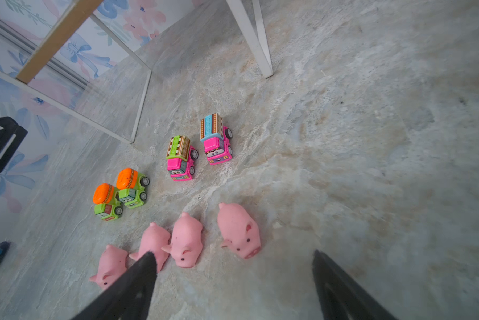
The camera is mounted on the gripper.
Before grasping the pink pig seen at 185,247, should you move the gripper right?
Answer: no
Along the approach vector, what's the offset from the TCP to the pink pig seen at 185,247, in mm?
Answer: ~57 mm
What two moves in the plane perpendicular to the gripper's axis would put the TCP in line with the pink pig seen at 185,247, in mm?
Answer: 45 mm to the left and 60 mm down
